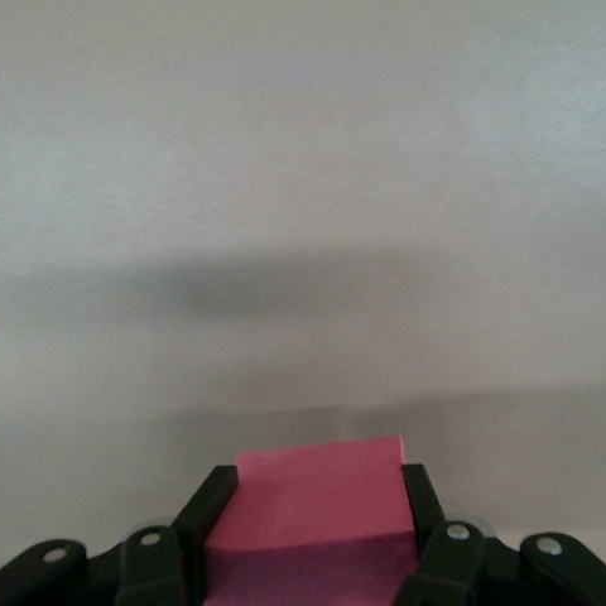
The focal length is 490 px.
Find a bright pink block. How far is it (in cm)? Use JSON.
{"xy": [313, 529], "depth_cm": 12.2}
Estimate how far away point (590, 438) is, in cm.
22.0
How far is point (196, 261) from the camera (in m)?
0.23
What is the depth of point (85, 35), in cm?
21.2
